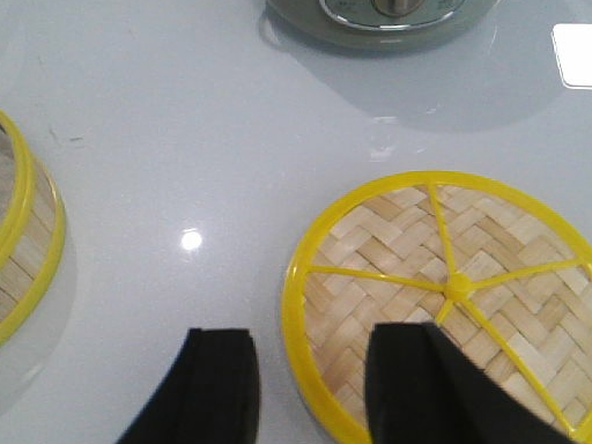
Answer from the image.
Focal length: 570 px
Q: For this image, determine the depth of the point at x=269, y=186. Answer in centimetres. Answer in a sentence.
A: From where the picture was taken, the point at x=269, y=186 is about 45.7 centimeters away.
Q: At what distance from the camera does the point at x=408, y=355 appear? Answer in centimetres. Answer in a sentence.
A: The distance from the camera to the point at x=408, y=355 comes out to 10.4 centimeters.
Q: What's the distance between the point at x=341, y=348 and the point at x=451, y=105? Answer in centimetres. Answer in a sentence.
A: The segment joining the point at x=341, y=348 and the point at x=451, y=105 has a length of 25.2 centimeters.
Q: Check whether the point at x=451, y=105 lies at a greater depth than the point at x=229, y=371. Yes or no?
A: Yes.
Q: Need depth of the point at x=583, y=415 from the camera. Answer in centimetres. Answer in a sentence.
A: Measured from the camera, the point at x=583, y=415 is 33.6 centimeters away.
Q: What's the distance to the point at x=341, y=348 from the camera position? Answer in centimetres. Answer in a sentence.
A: The estimated depth of the point at x=341, y=348 from the camera is 35.6 centimeters.
